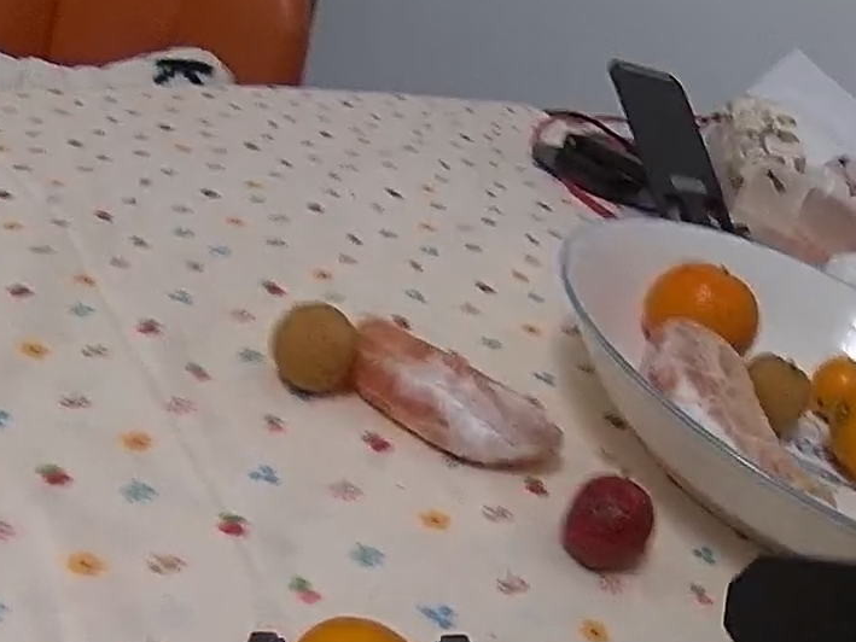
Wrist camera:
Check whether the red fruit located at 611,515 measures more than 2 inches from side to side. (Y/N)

N

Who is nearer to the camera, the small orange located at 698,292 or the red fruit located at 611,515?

the red fruit

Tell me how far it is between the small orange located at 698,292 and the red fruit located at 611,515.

about 0.126 metres

